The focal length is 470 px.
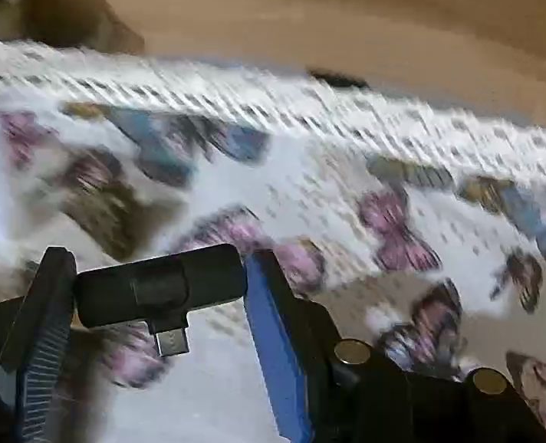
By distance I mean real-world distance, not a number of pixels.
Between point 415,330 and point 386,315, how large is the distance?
1.7 cm

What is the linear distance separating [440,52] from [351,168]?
0.449ft

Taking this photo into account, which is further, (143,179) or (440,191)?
(440,191)

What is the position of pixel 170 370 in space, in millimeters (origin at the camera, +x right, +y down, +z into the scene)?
(-40, 63, 188)

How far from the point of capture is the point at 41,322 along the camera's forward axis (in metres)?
0.085

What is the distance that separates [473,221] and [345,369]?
0.206 m

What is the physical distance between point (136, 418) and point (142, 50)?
0.267 m

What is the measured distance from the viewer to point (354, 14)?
1.007 feet

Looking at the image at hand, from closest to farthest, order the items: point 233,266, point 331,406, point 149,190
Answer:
point 331,406
point 233,266
point 149,190

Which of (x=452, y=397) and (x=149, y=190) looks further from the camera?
(x=149, y=190)

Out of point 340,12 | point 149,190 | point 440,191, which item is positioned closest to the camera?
point 149,190

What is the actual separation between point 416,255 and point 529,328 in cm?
7.9

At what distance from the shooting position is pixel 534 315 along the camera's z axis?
0.753 ft

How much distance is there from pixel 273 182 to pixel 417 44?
0.543 ft

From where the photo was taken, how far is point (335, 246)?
0.778 ft

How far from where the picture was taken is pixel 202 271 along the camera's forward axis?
0.388 feet

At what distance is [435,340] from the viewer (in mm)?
216

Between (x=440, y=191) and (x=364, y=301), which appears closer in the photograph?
(x=364, y=301)

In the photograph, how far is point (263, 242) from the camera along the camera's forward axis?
9.11 inches

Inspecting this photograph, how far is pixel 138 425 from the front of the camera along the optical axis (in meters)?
0.172

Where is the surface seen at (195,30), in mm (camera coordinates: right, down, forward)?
(-53, -139, 322)

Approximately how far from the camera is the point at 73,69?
247mm

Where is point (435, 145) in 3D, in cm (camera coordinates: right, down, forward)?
(10.1, -4.2, 27.7)
